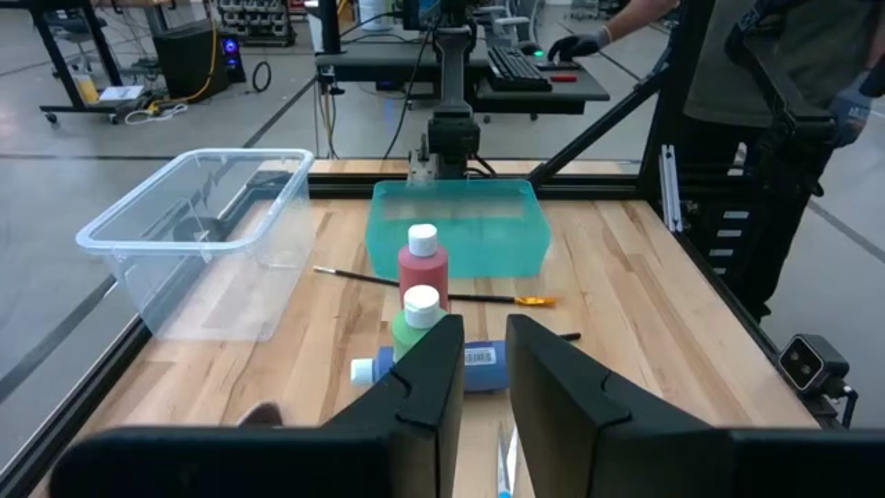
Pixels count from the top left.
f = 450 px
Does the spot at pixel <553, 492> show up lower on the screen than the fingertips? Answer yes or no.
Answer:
Yes
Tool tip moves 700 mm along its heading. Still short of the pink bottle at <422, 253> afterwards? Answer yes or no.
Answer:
No
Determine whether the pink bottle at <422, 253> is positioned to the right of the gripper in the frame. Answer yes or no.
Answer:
No
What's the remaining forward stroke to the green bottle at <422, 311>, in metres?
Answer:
0.203 m
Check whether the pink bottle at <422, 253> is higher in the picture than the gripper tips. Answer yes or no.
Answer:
Yes
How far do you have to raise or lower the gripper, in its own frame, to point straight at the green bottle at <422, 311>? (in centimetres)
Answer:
9.9 cm down
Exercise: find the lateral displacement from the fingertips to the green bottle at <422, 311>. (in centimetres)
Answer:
2.9 cm left
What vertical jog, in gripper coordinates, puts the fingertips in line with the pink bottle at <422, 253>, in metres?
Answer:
0.089 m down
